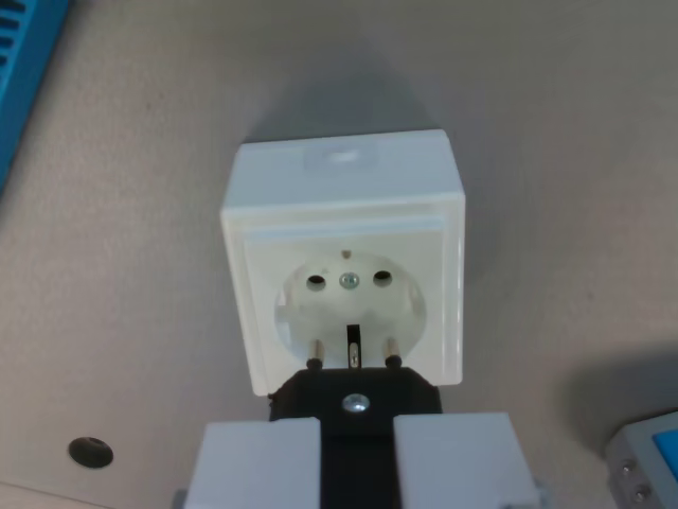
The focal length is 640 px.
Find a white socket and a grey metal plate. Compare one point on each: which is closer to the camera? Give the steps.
White socket: at (363, 207), depth ≈ 15.5 cm
Grey metal plate: at (552, 95), depth ≈ 19.0 cm
Compare the depths: 15.5 < 19.0
Closer to the camera: white socket
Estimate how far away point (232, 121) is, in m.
0.19
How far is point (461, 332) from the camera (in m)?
0.17
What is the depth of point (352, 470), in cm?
10.5
